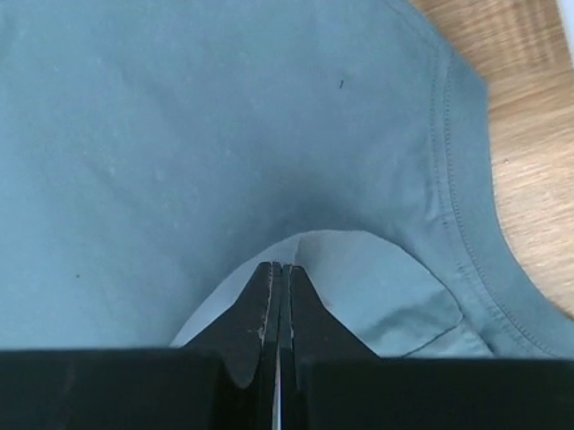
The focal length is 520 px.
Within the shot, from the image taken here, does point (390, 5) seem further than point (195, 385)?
Yes

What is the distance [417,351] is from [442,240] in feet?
0.209

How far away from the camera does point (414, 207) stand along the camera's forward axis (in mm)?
277

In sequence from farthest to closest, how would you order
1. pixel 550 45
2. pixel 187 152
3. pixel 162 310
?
pixel 162 310, pixel 187 152, pixel 550 45

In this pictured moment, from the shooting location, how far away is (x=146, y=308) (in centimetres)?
31.3

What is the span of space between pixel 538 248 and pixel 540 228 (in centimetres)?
1.1

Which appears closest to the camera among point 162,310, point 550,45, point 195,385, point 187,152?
point 195,385

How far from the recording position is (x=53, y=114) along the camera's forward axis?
29.8cm

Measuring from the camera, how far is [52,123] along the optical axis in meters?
0.300

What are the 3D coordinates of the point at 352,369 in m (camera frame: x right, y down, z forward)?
(0.004, 0.010, 0.034)

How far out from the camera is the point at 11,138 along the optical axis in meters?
0.305

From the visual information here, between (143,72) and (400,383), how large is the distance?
0.282 meters

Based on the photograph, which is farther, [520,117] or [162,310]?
[162,310]

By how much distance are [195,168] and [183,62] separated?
0.058 metres

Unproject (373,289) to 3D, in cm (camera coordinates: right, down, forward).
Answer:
(4.7, 4.0, 28.2)

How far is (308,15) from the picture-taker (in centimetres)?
26.8

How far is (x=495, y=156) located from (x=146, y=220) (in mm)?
196

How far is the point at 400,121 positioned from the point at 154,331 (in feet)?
0.621

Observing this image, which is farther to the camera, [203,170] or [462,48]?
[203,170]

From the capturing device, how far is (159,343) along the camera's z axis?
0.316 meters

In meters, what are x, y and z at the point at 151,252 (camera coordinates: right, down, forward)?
(-0.080, 0.022, 0.305)

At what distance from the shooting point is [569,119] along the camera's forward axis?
10.20 inches

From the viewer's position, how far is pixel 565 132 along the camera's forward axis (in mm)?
261
